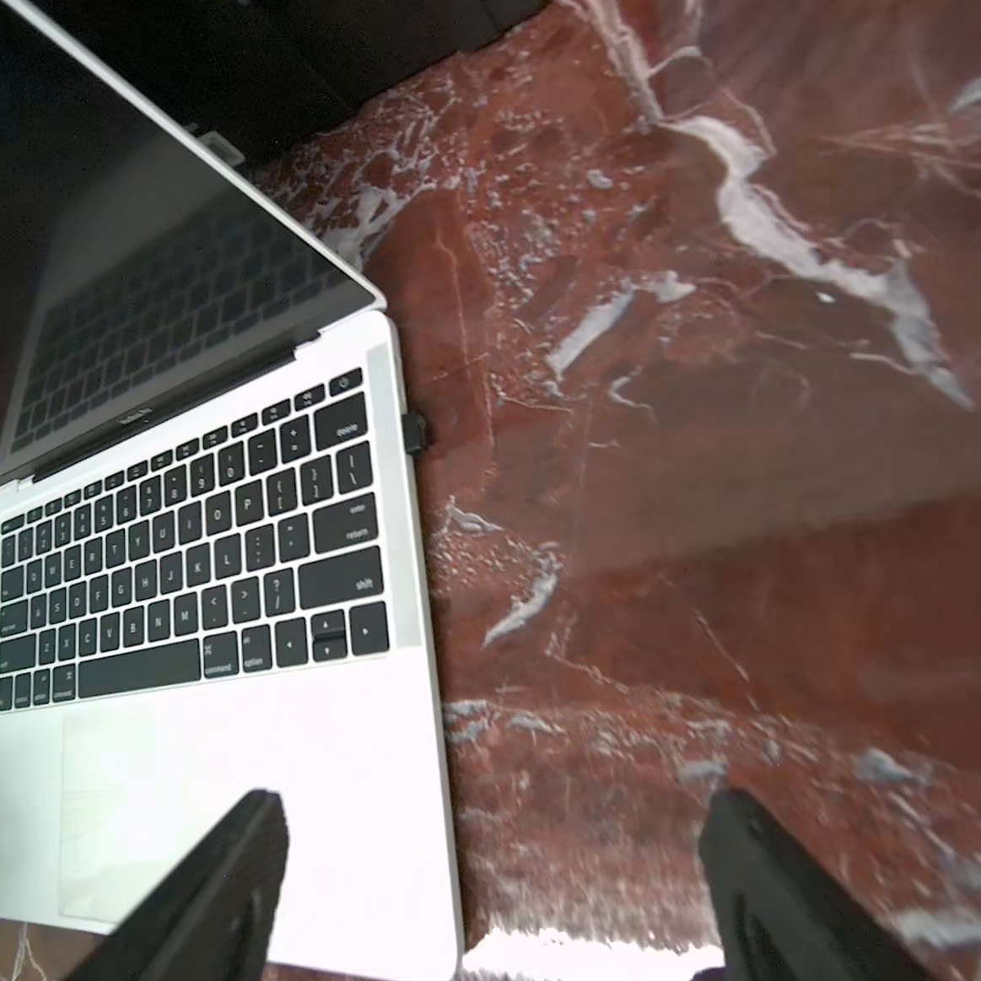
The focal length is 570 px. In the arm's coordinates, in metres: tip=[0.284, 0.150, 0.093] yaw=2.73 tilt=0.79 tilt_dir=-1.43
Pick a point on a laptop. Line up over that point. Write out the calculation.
Laptop: at (59, 265)
Where the gripper would land: (624, 730)
Offset right in the image ≈ -0.154 m
Offset up in the image ≈ 0.131 m
Image right, in the arm's axes = (cos(yaw), sin(yaw)) = (cos(2.73), sin(2.73)) = (-0.916, 0.400)
Image up, in the arm's axes = (-sin(yaw), cos(yaw)) = (-0.400, -0.916)
Move = offset right × image right + offset up × image up = -0.154 × (-0.916, 0.400) + 0.131 × (-0.400, -0.916) = (0.089, -0.182) m
Target = tip + move = (0.284, 0.150) + (0.089, -0.182) = (0.373, -0.032) m
Distance to move = √(0.089² + (-0.182)²) = 0.203 m
Lined up before the move (within 0.02 m)? 0.203 ≥ 0.02, so no
